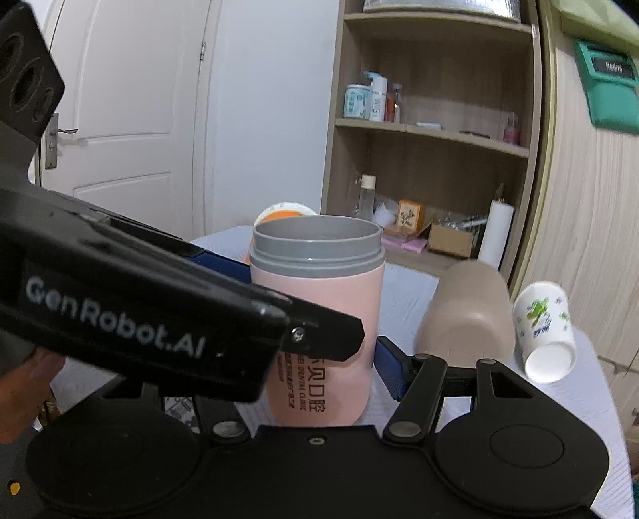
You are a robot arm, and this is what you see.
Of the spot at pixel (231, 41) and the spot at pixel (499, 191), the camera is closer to the spot at pixel (499, 191).
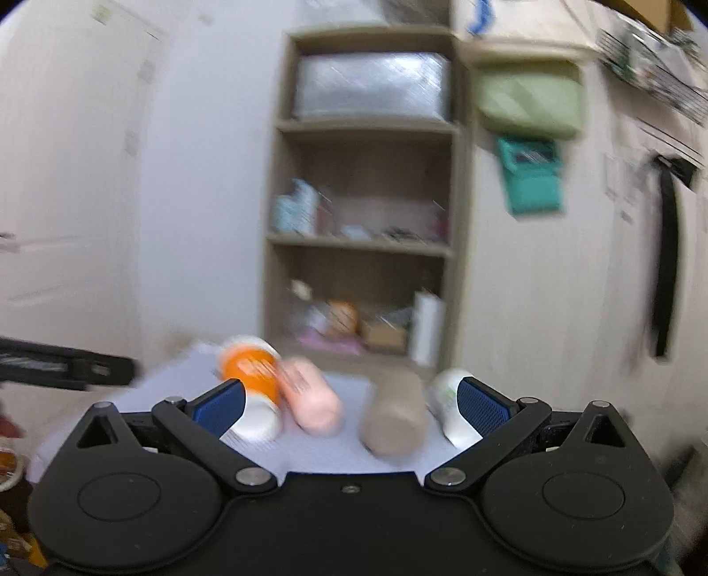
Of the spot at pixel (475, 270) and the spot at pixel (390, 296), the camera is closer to the spot at pixel (475, 270).
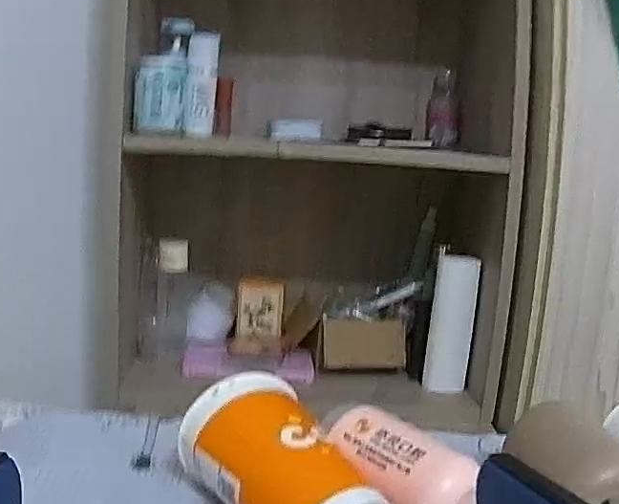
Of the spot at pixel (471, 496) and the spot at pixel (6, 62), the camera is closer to the spot at pixel (471, 496).
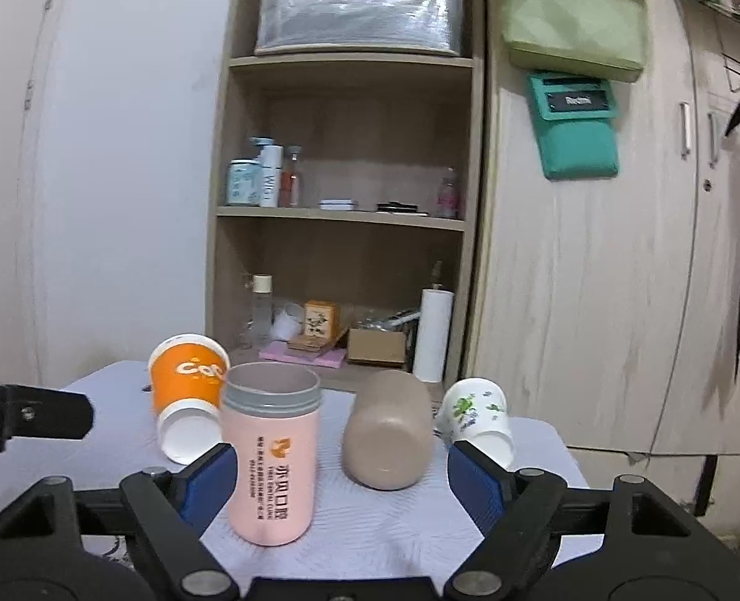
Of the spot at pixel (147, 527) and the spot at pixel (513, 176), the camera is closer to the spot at pixel (147, 527).
